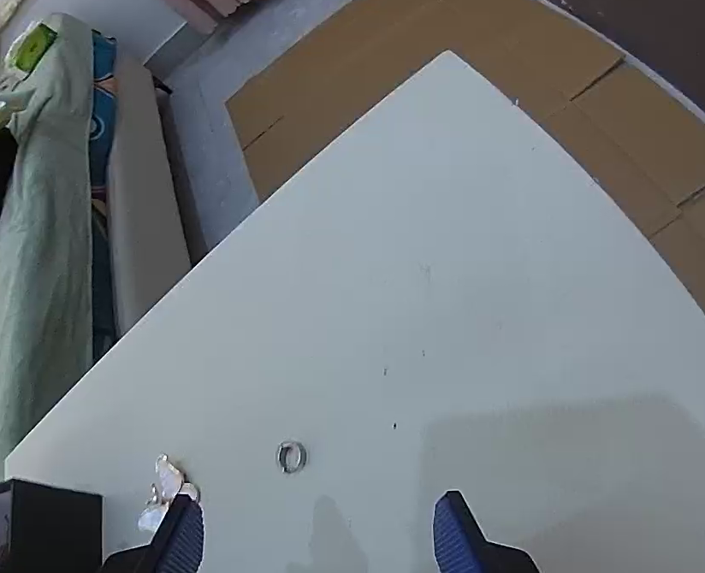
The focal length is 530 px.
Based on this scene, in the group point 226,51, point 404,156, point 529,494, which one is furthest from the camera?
point 226,51

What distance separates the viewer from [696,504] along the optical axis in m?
0.120

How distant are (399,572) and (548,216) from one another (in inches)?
5.48

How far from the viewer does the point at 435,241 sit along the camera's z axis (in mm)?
211

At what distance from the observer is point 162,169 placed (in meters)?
1.080

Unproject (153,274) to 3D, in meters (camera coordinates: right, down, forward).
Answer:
(-0.310, -0.026, 0.787)

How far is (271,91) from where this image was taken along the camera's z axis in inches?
47.69

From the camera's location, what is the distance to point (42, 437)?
336 mm

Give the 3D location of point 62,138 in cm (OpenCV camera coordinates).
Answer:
(-50.2, -28.1, 80.7)

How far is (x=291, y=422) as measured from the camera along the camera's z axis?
21.6cm

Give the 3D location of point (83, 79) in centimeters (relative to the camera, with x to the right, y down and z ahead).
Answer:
(-59.0, -49.6, 102.0)

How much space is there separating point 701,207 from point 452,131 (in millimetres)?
538

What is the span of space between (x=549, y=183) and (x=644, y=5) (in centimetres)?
62.2

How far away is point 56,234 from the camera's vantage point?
63.9cm

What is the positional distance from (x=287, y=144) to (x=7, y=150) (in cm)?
56.4

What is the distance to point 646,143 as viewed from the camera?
2.133ft

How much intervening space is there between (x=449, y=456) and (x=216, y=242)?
98.2 centimetres

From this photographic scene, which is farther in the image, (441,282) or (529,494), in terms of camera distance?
(441,282)

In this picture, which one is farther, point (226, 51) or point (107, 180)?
point (226, 51)

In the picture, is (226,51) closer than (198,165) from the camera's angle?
No

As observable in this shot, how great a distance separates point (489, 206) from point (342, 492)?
0.125 m

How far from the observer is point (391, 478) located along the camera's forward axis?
180 mm

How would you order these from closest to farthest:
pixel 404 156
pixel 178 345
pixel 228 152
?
pixel 404 156
pixel 178 345
pixel 228 152
